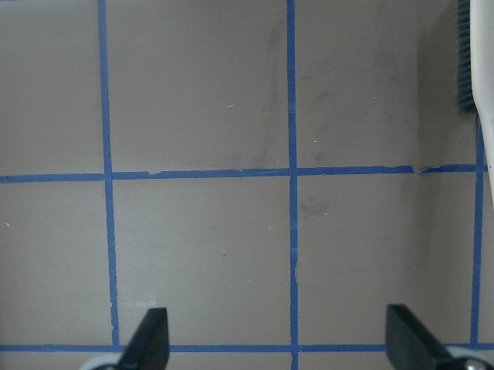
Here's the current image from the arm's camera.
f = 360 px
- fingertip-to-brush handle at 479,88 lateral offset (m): 0.243 right
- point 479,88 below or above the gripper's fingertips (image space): above
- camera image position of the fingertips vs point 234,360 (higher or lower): higher
